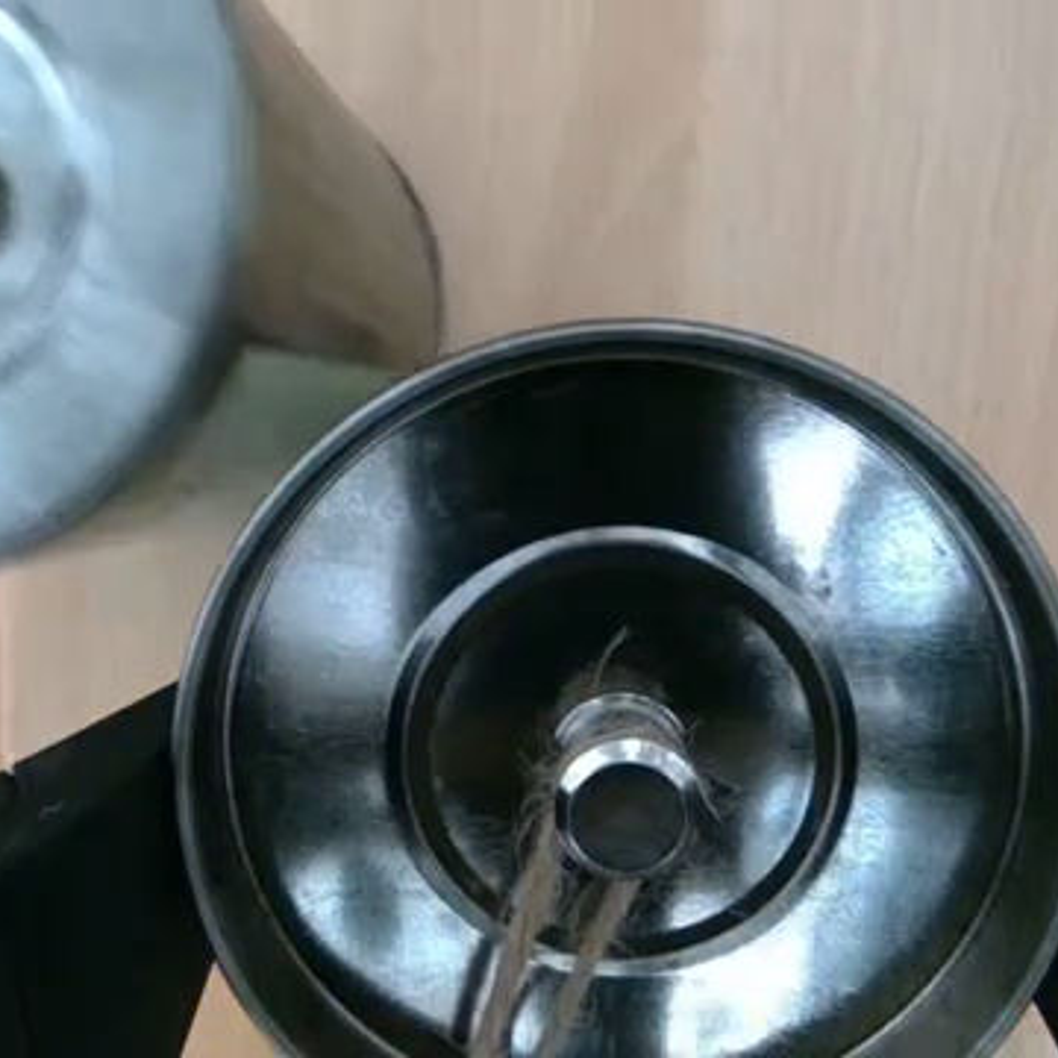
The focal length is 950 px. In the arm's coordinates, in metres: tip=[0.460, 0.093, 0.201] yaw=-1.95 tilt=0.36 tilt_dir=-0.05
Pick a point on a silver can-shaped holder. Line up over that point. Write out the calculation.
Silver can-shaped holder: pixel (633, 692)
Where the gripper would land: (604, 703)
Offset right in the image ≈ 0.003 m
Offset up in the image ≈ 0.006 m
Image right, in the arm's axes = (cos(yaw), sin(yaw)) = (cos(-1.95), sin(-1.95)) = (-0.370, -0.929)
Image up, in the arm's axes = (-sin(yaw), cos(yaw)) = (0.929, -0.370)
Move = offset right × image right + offset up × image up = 0.003 × (-0.370, -0.929) + 0.006 × (0.929, -0.370) = (0.004, -0.005) m
Target = tip + move = (0.460, 0.093) + (0.004, -0.005) = (0.464, 0.088) m
Distance to move = √(0.004² + (-0.005)²) = 0.006 m
Lined up before moving (within 0.02 m)? 0.006 < 0.02, so yes
